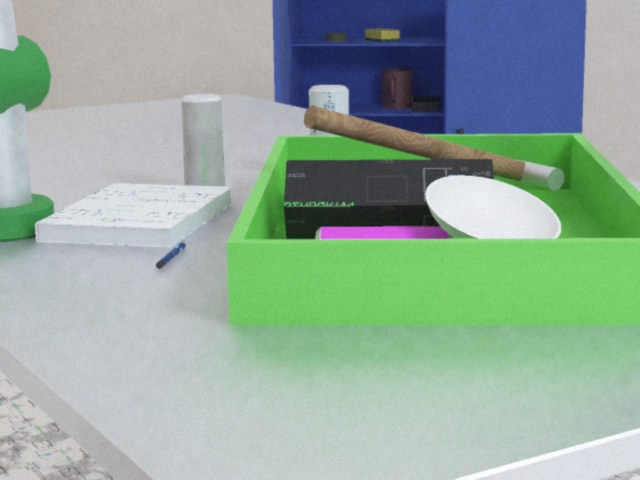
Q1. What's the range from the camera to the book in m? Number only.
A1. 1.5

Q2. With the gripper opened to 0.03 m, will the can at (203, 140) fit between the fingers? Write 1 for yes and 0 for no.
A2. 0

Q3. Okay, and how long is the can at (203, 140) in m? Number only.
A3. 0.1

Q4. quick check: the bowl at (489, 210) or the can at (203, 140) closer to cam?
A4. bowl

